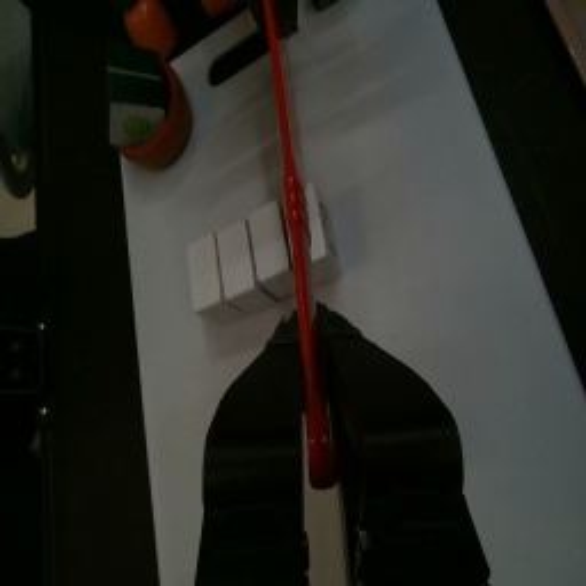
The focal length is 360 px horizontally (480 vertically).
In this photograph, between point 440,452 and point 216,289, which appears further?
point 216,289

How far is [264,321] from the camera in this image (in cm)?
26.0

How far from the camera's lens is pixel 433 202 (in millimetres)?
235

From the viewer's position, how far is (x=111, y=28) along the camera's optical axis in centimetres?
38.2

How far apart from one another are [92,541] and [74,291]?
6.39 inches

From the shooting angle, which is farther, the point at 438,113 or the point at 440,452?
the point at 438,113

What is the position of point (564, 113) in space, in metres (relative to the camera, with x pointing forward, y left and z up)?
(0.218, -0.165, 0.082)

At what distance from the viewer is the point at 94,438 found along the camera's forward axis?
294 millimetres

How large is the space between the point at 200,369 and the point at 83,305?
0.136m

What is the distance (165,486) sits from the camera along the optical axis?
0.865 ft

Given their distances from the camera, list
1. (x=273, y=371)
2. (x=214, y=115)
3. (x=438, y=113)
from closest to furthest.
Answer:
1. (x=273, y=371)
2. (x=438, y=113)
3. (x=214, y=115)

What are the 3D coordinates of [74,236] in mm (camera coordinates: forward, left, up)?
(344, 213, 39)

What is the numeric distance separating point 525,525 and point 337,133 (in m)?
0.217

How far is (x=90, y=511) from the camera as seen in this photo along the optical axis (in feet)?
0.926

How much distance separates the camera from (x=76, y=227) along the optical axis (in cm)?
34.6

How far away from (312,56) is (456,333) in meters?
0.195

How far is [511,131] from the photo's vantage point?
0.744 ft

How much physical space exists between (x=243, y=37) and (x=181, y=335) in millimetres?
202

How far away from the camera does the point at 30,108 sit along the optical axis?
40.6 centimetres

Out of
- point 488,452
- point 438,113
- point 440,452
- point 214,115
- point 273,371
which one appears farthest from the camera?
point 214,115

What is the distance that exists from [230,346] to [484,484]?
0.574ft

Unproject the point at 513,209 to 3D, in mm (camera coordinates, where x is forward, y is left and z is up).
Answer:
(218, -134, 38)

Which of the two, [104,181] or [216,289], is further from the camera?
[104,181]
